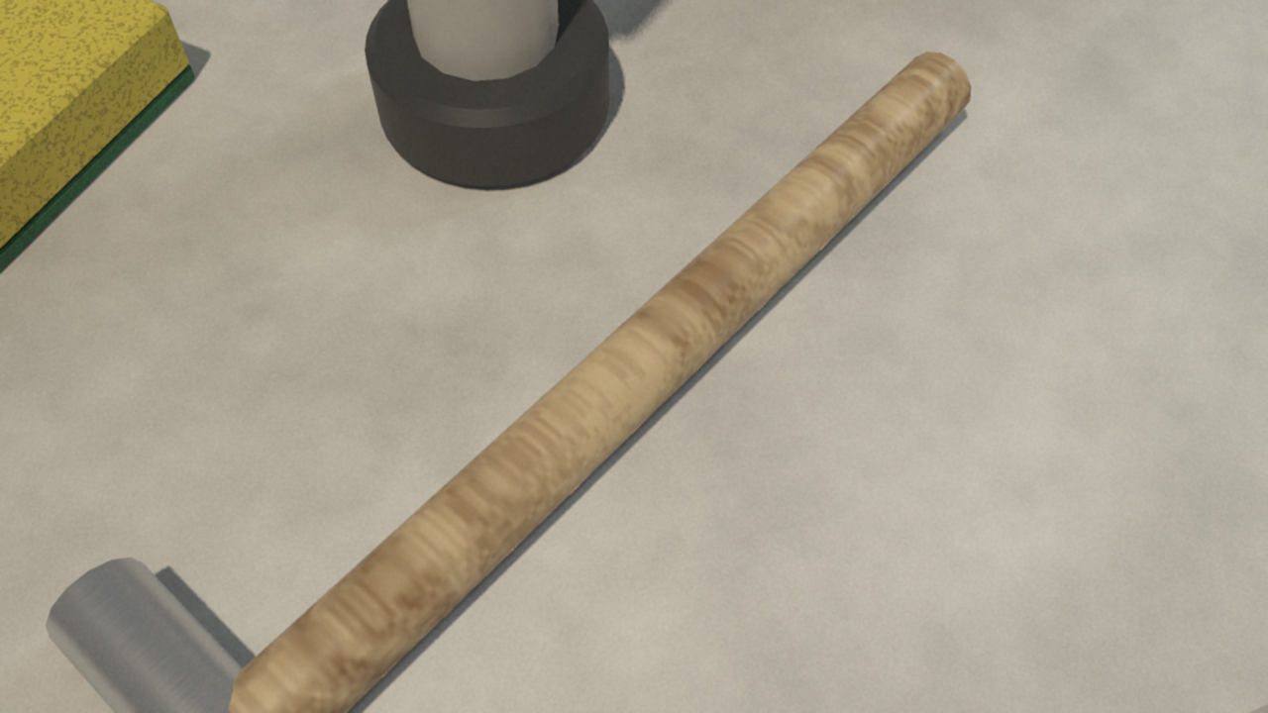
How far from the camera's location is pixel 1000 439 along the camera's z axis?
328 mm

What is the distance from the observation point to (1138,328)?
35.1 centimetres

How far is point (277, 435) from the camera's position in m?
0.325

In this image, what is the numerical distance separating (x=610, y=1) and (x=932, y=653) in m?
0.270

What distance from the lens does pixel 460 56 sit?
1.149 ft

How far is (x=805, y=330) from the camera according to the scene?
0.348m

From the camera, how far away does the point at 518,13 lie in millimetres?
340

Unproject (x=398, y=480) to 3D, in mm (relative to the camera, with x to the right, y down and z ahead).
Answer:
(-67, 35, 317)

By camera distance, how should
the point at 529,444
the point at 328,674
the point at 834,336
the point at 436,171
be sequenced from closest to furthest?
the point at 328,674, the point at 529,444, the point at 834,336, the point at 436,171

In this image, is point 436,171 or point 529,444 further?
point 436,171

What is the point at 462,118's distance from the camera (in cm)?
35.1

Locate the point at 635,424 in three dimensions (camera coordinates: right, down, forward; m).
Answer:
(0.000, 0.019, 0.312)

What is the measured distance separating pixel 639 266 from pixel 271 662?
16.5cm

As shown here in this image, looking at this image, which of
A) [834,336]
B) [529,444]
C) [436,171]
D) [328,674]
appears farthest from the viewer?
[436,171]

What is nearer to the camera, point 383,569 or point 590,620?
point 383,569

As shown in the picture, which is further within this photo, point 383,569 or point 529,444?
point 529,444

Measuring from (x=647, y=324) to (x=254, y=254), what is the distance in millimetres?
135

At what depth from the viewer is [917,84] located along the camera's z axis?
373mm

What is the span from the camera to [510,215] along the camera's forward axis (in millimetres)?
372

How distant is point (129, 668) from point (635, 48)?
0.272 metres

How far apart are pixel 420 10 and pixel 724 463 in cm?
16.6

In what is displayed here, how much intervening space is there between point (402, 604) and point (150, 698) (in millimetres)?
60

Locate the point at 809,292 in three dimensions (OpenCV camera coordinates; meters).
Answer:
(0.056, -0.020, 0.356)
